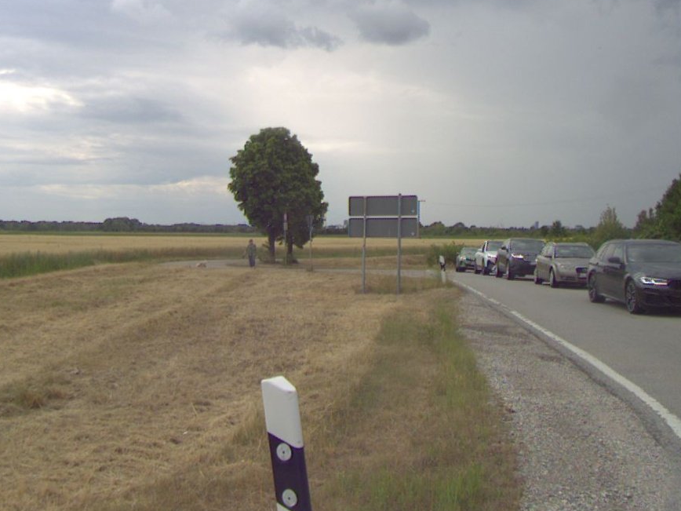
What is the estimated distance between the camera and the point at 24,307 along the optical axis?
16.6 m

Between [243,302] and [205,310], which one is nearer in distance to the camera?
[205,310]

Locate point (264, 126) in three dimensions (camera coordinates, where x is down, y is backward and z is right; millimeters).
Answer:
(-7746, -48381, -4835)

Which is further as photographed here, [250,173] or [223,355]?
[250,173]

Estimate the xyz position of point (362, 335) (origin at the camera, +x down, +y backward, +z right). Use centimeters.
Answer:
(123, -1269, 31)

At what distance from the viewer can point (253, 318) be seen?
1487 centimetres

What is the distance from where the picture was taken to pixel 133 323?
13.4 m

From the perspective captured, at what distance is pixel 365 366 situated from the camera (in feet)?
30.3

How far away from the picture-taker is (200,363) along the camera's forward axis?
9.56 m

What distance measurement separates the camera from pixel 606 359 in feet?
33.5

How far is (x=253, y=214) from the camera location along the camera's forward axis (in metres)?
48.5

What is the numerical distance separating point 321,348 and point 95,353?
10.5 ft

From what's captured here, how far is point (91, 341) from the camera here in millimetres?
11726

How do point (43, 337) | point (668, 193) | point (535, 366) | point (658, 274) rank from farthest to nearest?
point (668, 193)
point (658, 274)
point (43, 337)
point (535, 366)

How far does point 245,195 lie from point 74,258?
13.3m

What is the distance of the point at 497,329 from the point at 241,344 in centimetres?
509

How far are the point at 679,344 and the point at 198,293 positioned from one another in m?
13.1

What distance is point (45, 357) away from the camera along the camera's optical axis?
9.94m

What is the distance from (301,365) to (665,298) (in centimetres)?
915

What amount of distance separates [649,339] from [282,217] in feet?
122

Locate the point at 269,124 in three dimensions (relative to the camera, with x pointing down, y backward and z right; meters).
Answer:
(-7.86, -48.18, -4.54)

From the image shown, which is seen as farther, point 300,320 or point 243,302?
point 243,302

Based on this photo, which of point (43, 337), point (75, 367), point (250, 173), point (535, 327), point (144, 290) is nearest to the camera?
point (75, 367)
